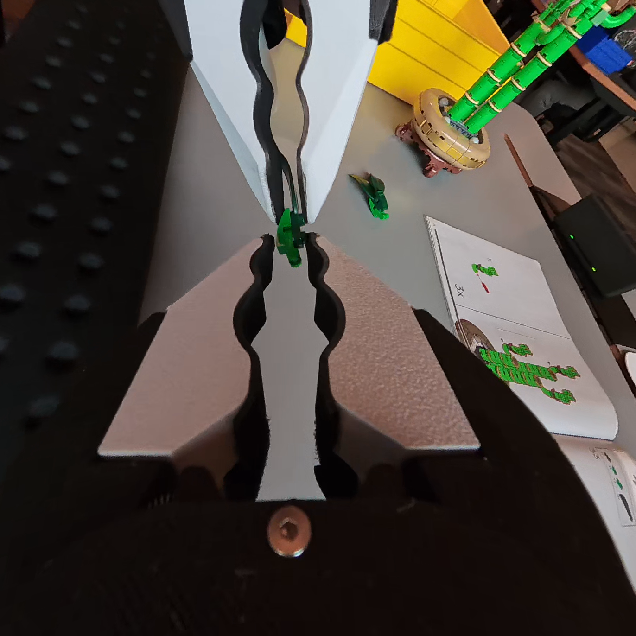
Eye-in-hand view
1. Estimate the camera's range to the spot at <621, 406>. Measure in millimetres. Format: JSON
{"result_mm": 409}
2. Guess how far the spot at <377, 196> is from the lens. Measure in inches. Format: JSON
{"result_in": 12.5}
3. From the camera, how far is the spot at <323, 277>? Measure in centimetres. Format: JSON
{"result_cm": 10.7}
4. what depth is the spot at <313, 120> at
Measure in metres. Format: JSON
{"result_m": 0.119}
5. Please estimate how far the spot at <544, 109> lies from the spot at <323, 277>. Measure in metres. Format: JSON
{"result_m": 2.952}
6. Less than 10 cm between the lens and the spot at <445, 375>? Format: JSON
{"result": true}
